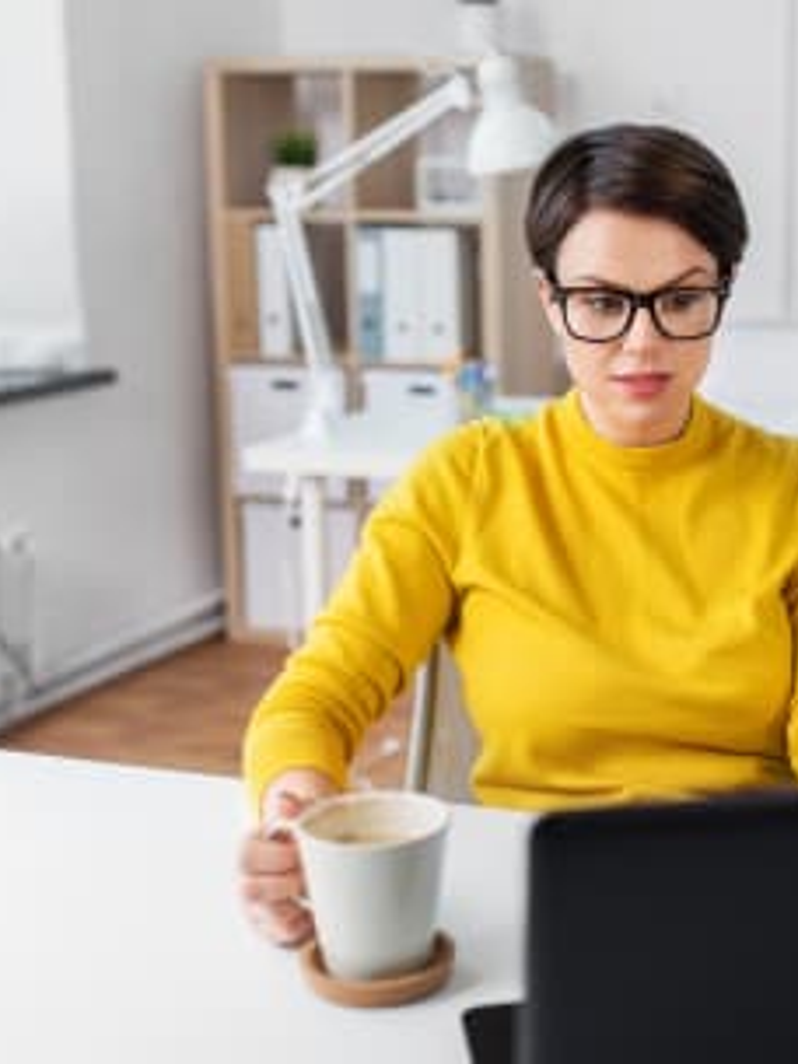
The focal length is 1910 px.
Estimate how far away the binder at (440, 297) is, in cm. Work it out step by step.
Edge pixels: (439, 228), (444, 364)
True size ≈ 32.4 cm
Size in the image = sqrt((444 - 439)^2 + (364 - 228)^2) = 136 px
Depth = focal length * true size / size in the image = 1910 * 32.4 / 136 = 455.0 cm
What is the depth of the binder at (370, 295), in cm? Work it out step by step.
Edge pixels: (367, 226), (370, 364)
True size ≈ 33.5 cm
Size in the image = sqrt((370 - 367)^2 + (364 - 226)^2) = 138 px
Depth = focal length * true size / size in the image = 1910 * 33.5 / 138 = 463.7 cm
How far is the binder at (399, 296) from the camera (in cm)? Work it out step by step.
Edge pixels: (399, 228), (399, 363)
True size ≈ 32.5 cm
Size in the image = 363 - 228 = 135 px
Depth = focal length * true size / size in the image = 1910 * 32.5 / 135 = 459.8 cm
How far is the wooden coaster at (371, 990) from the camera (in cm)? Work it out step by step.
Edge pixels: (304, 977), (455, 965)
True size ≈ 9.5 cm
Size in the image = sqrt((455 - 304)^2 + (977 - 965)^2) = 151 px
Depth = focal length * true size / size in the image = 1910 * 9.5 / 151 = 120.2 cm
